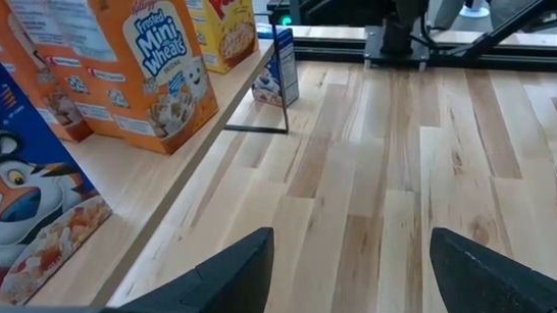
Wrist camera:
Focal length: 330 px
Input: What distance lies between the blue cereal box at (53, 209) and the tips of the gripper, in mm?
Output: 180 millimetres
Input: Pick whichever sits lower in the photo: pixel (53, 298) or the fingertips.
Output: pixel (53, 298)
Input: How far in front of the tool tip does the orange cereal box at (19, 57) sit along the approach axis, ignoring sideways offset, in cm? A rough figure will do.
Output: 15 centimetres
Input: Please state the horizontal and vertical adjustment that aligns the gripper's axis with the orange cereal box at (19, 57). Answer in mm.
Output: 225 millimetres to the left, then 62 millimetres up
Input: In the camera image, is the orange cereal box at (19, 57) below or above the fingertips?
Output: above
